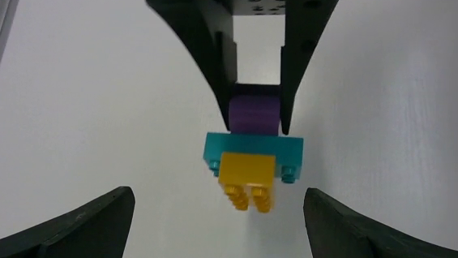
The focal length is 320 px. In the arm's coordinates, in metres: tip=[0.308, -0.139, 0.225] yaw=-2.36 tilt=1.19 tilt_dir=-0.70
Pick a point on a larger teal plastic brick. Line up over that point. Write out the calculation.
Larger teal plastic brick: pixel (287, 148)
Spot straight below the gripper: (268, 232)
Offset right in the picture ≈ 0.032 m
Offset up in the picture ≈ 0.038 m
Picture right, in the arm's axes = (cos(yaw), sin(yaw)) = (cos(-2.36), sin(-2.36)) = (-0.710, -0.704)
Picture up, in the arm's axes = (-sin(yaw), cos(yaw)) = (0.704, -0.710)
Move = offset right × picture right + offset up × picture up = 0.032 × (-0.710, -0.704) + 0.038 × (0.704, -0.710) = (0.004, -0.050) m
Target = tip + move = (0.308, -0.139) + (0.004, -0.050) = (0.312, -0.189) m
Length of the move = √(0.004² + (-0.050)²) = 0.050 m
Lined up before moving (within 0.02 m)? 0.050 ≥ 0.02, so no
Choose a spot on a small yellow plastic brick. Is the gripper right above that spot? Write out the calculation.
Small yellow plastic brick: pixel (246, 173)
Spot straight below the gripper: (268, 232)
Offset right in the picture ≈ 0.009 m (measured in the arm's xy plane; from this camera angle, the point appears left of the landing spot)
Offset up in the picture ≈ 0.019 m
Picture right, in the arm's axes = (cos(yaw), sin(yaw)) = (cos(-2.36), sin(-2.36)) = (-0.710, -0.704)
Picture up, in the arm's axes = (-sin(yaw), cos(yaw)) = (0.704, -0.710)
Move = offset right × picture right + offset up × picture up = 0.009 × (-0.710, -0.704) + 0.019 × (0.704, -0.710) = (0.007, -0.020) m
Target = tip + move = (0.308, -0.139) + (0.007, -0.020) = (0.315, -0.159) m
Length of the move = √(0.007² + (-0.020)²) = 0.021 m
Lined up (within 0.02 m)? 0.021 ≥ 0.02, so no
